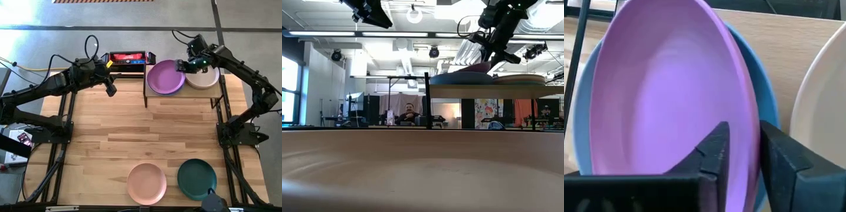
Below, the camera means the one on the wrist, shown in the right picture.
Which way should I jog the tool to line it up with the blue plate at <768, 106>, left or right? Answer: Confirmed: right.
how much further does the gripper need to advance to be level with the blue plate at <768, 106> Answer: 0.027 m more.
